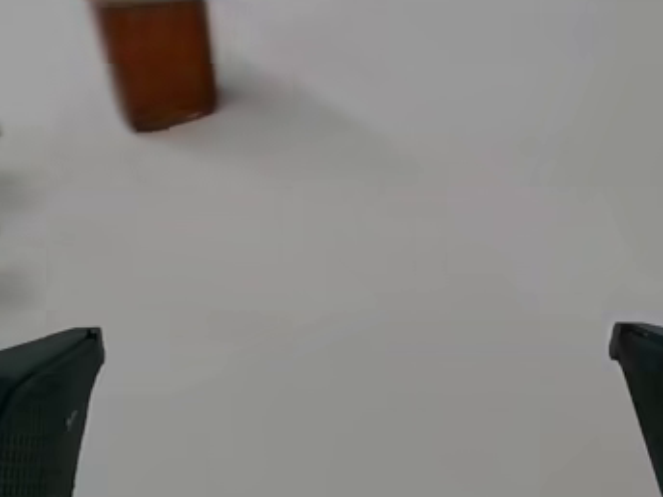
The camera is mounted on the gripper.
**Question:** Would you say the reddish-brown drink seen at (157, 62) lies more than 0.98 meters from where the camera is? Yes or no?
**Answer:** No

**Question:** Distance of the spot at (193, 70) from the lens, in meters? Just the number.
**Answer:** 0.408

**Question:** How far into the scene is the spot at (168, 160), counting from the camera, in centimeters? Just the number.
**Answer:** 39.1

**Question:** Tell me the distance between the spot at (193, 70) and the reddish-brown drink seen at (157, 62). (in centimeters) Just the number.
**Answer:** 2.1

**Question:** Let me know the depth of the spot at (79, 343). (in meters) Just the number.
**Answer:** 0.094

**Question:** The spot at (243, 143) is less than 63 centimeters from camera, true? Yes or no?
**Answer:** Yes

